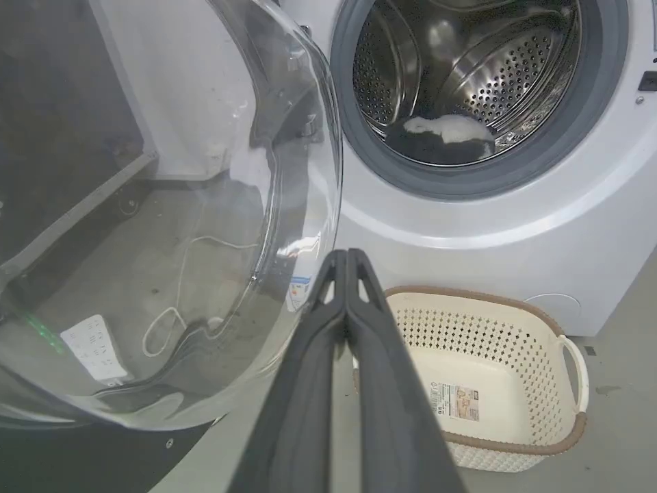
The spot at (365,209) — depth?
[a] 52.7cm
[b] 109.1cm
[a]
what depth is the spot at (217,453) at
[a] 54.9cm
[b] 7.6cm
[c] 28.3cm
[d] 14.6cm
[a]
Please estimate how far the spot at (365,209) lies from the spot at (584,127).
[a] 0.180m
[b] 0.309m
[b]
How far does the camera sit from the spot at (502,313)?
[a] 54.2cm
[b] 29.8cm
[a]
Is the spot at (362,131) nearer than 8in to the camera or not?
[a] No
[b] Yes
[a]
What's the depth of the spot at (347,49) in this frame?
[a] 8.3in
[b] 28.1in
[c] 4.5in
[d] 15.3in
[d]
